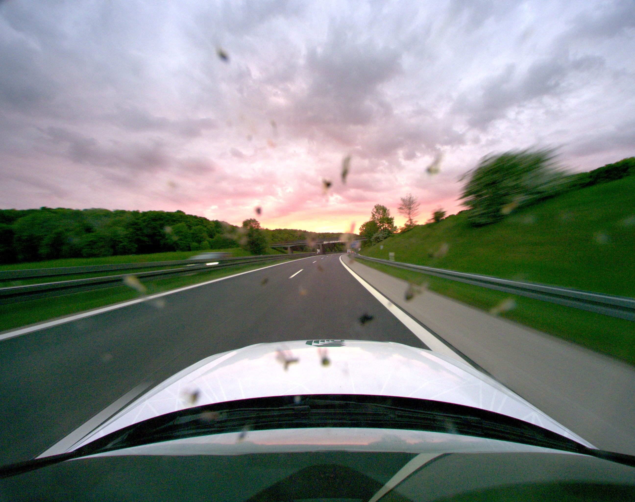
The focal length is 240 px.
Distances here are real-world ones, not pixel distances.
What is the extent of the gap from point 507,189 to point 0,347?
77.8 ft

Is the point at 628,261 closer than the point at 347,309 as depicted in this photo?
No

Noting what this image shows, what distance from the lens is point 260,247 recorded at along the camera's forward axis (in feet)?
249

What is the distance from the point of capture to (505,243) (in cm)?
1297

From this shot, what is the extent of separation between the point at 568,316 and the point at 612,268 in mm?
4778

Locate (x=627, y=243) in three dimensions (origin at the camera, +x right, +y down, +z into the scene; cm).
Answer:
(990, -19, 769)

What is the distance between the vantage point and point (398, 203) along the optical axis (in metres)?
49.7

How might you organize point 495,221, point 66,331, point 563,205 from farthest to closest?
1. point 495,221
2. point 563,205
3. point 66,331

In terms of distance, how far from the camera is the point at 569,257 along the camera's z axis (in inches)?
339

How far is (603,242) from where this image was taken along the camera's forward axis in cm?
815

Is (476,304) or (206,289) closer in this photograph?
(476,304)

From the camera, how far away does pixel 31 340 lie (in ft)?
13.6

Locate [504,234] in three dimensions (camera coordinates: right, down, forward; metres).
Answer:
(10.70, -0.87, 13.90)

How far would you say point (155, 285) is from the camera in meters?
10.2

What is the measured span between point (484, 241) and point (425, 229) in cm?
2231

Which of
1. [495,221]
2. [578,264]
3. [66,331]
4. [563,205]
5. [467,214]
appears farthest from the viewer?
[467,214]

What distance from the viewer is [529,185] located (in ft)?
56.4

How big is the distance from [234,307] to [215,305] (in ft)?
2.31

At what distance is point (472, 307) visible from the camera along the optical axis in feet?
19.9

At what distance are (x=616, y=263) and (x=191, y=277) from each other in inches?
669

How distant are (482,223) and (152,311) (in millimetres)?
22833

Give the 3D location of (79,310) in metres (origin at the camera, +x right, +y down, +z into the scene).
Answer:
(-6.31, 1.58, 6.20)

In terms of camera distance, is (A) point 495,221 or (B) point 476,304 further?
(A) point 495,221
